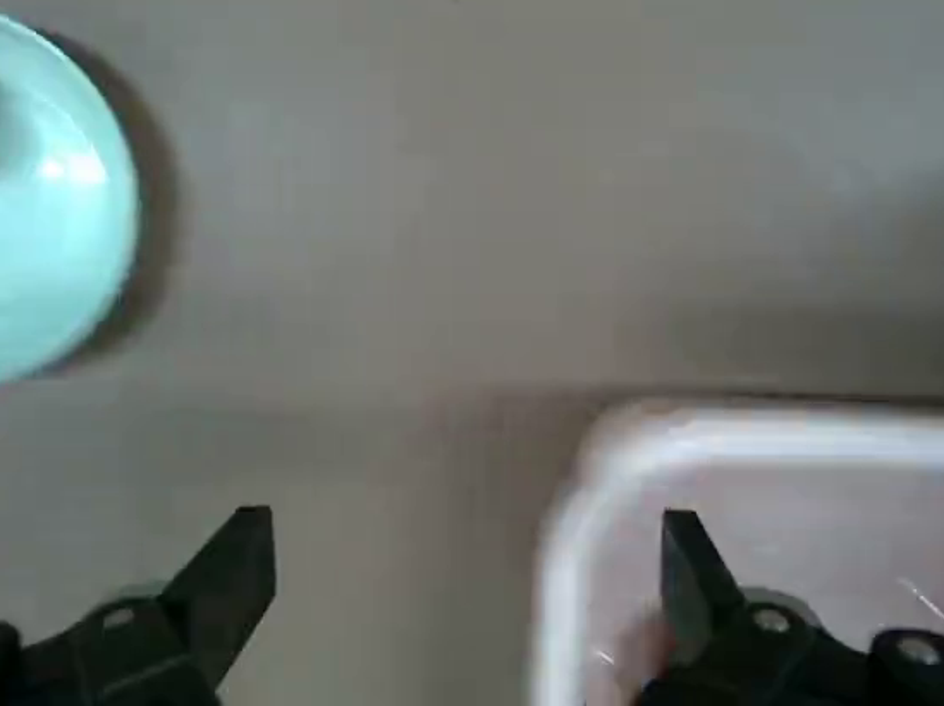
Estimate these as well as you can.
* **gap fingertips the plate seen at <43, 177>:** 0.347 metres
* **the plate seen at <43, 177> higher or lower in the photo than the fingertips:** higher
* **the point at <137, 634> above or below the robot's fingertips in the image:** below
